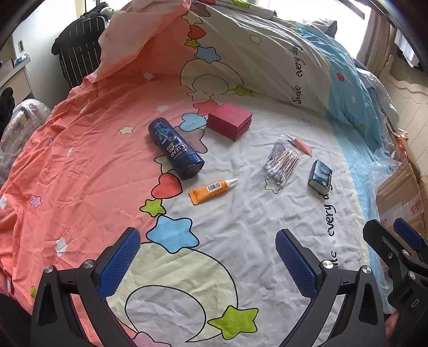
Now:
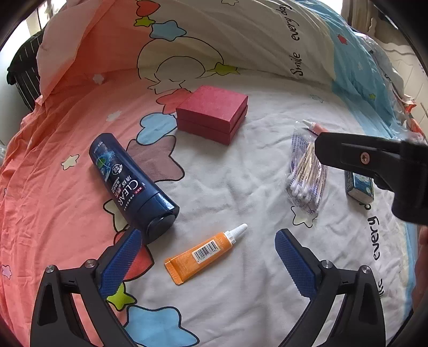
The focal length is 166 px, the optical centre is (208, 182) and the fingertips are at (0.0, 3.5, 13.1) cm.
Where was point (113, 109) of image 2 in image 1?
[161, 103]
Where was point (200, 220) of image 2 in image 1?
[212, 174]
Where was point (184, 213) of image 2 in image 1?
[204, 169]
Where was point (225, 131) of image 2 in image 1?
[234, 132]
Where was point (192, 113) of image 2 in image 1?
[217, 118]
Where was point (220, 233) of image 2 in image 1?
[223, 179]
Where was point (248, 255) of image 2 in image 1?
[236, 194]
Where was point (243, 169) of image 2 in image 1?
[240, 154]
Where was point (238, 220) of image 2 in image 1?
[233, 177]
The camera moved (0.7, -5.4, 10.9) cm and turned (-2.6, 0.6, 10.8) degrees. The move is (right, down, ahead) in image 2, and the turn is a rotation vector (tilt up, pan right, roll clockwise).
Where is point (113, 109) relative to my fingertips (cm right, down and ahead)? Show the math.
Match in image 1: (161, 103)
Lens distortion: too large to triangulate
Depth ≈ 19.7 cm
Right of the camera ≈ -14.0 cm
Down from the camera ≈ -10.9 cm
Offset = (right, down, depth) − fingertips = (-14.0, -10.9, 19.7) − (0.0, 3.5, 13.1) = (-14.0, -14.4, 6.6) cm
If I closed now, would that point be between the fingertips? no
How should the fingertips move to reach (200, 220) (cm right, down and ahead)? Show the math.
Match in image 1: (212, 174)
Lens distortion: small
Corrected for the turn = (212, 174) rotated by (2.6, -0.6, -10.8) degrees = (208, 166)
Parallax in y = 166 − 220 = -54 px
Pixels from centre = 166 − 182 = -16 px
Depth = (focal length × move down − pixels from centre × move ahead) ÷ parallax = (166 × (-5.4) − (-16) × 10.9) ÷ (-54) = (-896.4 − (-174.4)) ÷ (-54) = -722 ÷ (-54) = 13.4 cm
Right of the camera = (x − centre x) × depth ÷ focal length = (200 − 208) × 13.4 ÷ 166 = -0.6 cm
Down from the camera = (y − centre y) × depth ÷ focal length = (220 − 182) × 13.4 ÷ 166 = 3.1 cm
Offset = (right, down, depth) − fingertips = (-0.6, 3.1, 13.4) − (0.0, 3.5, 13.1) = (-0.6, -0.4, 0.3) cm
If I closed now, would that point be between the fingertips? yes
